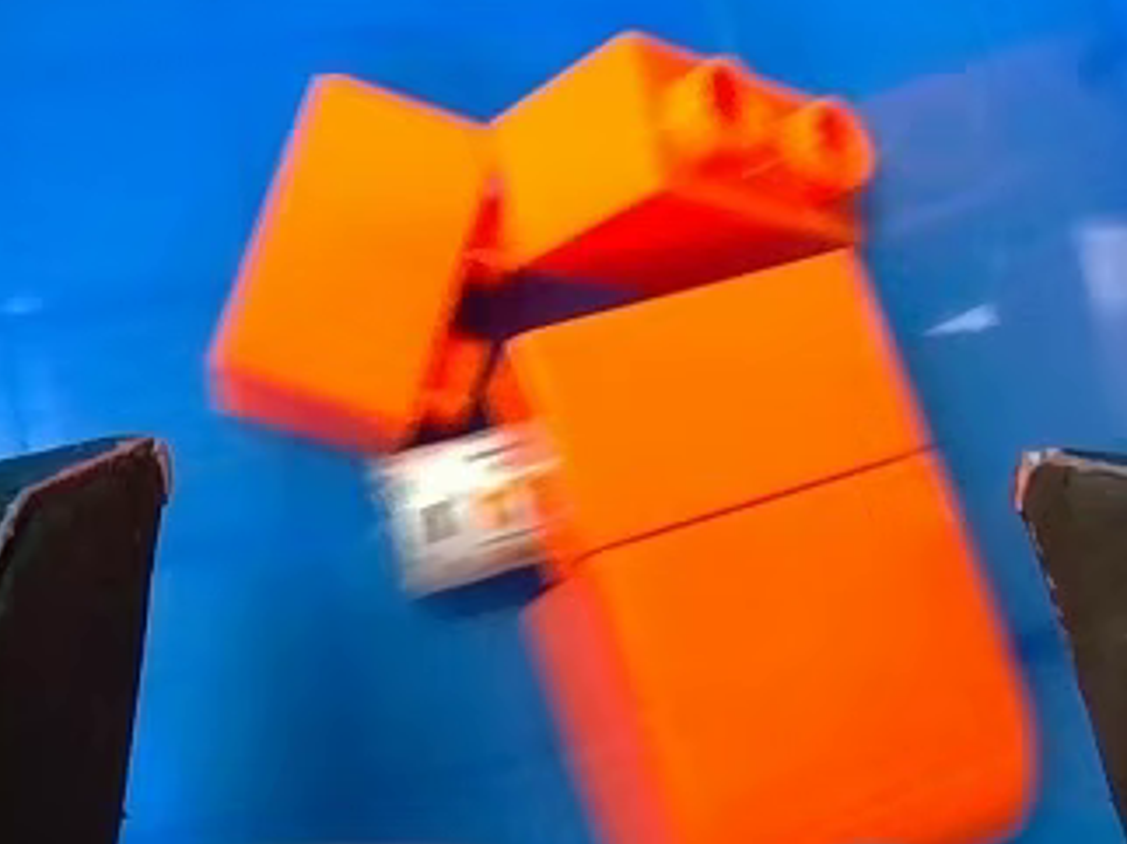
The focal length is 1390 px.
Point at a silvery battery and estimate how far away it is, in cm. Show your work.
Position in the image: (460, 502)
Opposite edges: (449, 441), (489, 576)
Size in the image = sqrt((489 - 449)^2 + (576 - 441)^2) = 141 px
True size: about 1.3 cm
Distance from the camera = focal length * true size / size in the image = 1390 * 1.3 / 141 = 12.8 cm
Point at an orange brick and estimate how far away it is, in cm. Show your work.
Position in the image: (327, 351)
Opposite edges: (316, 438), (434, 109)
Size in the image = sqrt((434 - 316)^2 + (438 - 109)^2) = 350 px
True size: about 3.4 cm
Distance from the camera = focal length * true size / size in the image = 1390 * 3.4 / 350 = 13.5 cm
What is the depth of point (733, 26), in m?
0.155
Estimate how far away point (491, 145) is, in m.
0.134
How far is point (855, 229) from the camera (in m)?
0.139
